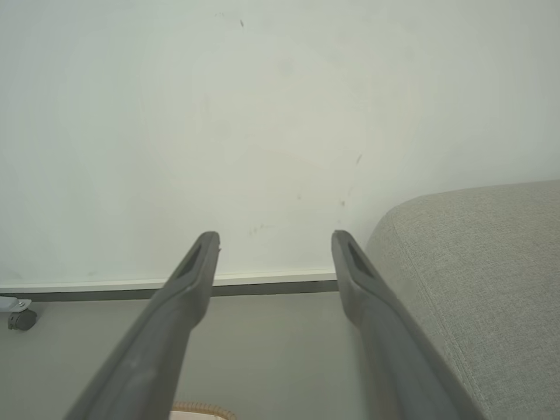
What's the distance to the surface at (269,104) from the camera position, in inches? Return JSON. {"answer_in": 19.9}
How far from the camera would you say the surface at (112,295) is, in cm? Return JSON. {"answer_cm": 78.3}
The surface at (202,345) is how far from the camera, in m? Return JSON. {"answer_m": 0.622}
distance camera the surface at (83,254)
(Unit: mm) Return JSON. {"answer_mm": 717}
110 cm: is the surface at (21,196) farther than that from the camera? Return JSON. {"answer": false}
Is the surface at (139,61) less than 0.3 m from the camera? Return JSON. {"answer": false}
